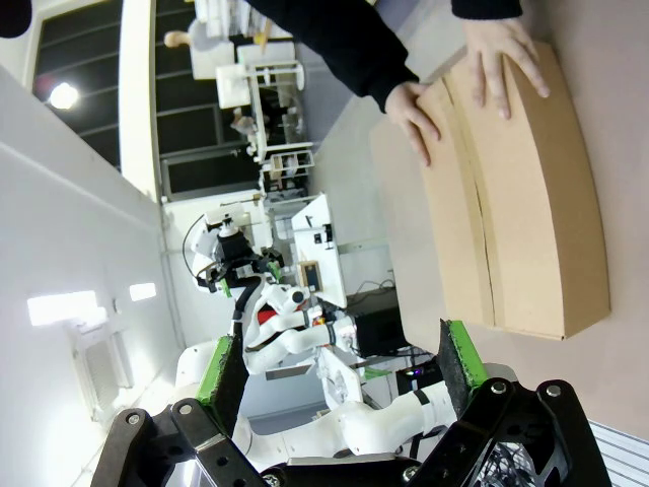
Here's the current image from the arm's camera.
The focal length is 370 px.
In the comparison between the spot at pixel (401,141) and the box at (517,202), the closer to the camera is the box at (517,202).
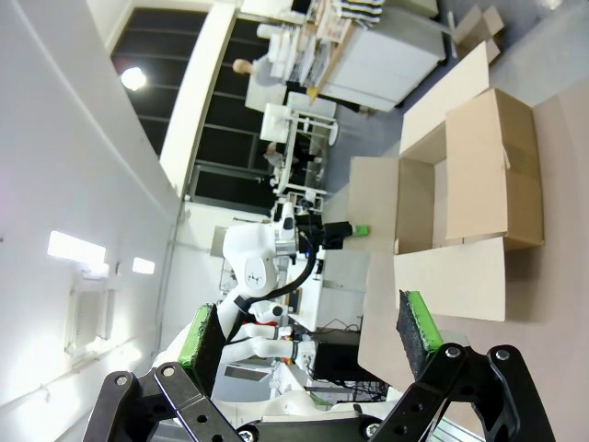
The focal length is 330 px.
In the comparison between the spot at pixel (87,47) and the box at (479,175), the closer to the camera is the box at (479,175).
